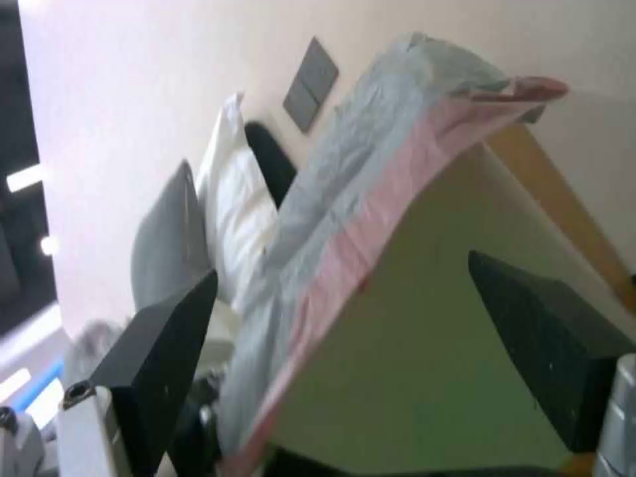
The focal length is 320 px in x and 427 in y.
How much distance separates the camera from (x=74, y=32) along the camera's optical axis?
4.454 ft

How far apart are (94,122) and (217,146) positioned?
1076 mm

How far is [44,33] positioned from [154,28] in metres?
0.88

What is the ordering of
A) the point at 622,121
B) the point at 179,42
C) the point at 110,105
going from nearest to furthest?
1. the point at 622,121
2. the point at 179,42
3. the point at 110,105

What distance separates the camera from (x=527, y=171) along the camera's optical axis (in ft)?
1.71

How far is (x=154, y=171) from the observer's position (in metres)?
1.40

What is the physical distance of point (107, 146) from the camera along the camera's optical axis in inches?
61.39

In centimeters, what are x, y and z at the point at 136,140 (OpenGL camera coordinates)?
(-79.1, 32.8, -139.0)

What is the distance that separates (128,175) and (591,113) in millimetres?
1725

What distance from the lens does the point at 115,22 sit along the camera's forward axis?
1.18 metres

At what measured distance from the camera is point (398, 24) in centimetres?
66.5

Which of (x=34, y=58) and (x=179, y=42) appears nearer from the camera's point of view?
(x=179, y=42)

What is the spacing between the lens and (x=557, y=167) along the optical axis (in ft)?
1.98

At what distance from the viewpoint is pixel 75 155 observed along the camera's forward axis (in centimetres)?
182.5

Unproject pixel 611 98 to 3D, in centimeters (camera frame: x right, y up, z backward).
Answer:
(48.4, 17.7, -52.8)

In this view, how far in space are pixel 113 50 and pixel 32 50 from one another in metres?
0.77

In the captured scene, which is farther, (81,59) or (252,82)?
(81,59)
